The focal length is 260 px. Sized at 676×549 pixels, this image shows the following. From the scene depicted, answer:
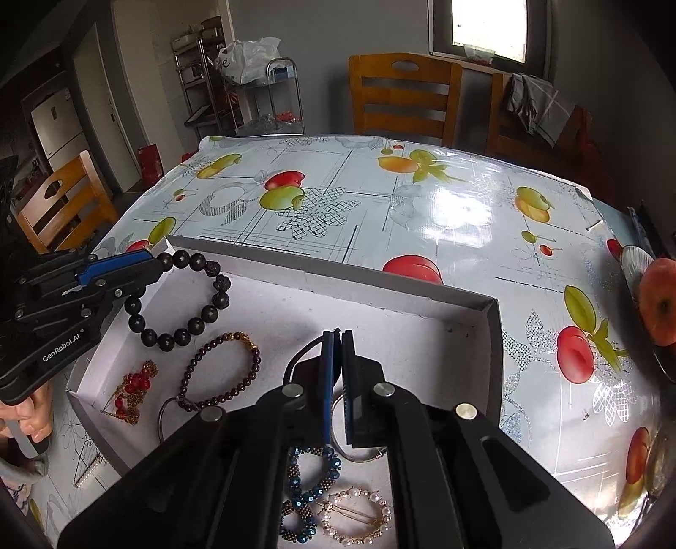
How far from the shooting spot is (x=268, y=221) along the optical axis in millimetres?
275

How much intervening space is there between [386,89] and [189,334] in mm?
1006

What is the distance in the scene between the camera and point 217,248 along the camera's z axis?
20.6cm

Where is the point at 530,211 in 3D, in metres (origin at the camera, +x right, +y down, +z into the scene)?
(0.251, -0.084, 0.256)

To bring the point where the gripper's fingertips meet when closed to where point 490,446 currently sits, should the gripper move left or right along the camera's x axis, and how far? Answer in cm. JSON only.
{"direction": "right", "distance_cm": 4.3}

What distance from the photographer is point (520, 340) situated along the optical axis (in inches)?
6.38

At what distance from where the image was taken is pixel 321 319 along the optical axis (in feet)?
0.62

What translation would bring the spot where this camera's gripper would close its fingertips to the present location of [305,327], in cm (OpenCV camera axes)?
(-2.2, 0.0, 5.7)

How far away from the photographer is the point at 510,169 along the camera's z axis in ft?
1.06

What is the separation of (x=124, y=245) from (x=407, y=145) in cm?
46.8

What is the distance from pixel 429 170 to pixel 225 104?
2.39 m

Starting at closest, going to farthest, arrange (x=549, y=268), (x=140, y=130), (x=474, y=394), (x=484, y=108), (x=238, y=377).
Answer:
(x=474, y=394), (x=238, y=377), (x=549, y=268), (x=484, y=108), (x=140, y=130)

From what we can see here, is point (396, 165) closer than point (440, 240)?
No

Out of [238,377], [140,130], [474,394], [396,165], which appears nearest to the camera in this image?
[474,394]

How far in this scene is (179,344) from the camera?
17.8 centimetres

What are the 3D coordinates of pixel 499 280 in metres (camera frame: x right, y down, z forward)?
(0.148, 0.003, 0.200)

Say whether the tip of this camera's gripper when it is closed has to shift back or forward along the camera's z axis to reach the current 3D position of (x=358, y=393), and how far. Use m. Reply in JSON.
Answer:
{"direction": "back", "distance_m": 0.049}

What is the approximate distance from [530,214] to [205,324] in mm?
378

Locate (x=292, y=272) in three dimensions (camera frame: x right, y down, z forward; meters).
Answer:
(-0.032, -0.003, 0.194)

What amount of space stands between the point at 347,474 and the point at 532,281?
22.3 cm

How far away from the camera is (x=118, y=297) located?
11.9cm

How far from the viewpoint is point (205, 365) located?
17.1 cm

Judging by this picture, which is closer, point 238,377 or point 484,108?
point 238,377

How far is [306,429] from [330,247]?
0.19 metres

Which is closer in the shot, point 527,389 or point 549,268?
point 527,389

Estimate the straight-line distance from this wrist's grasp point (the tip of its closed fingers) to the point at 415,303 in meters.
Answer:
0.07

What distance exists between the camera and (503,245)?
0.738 ft
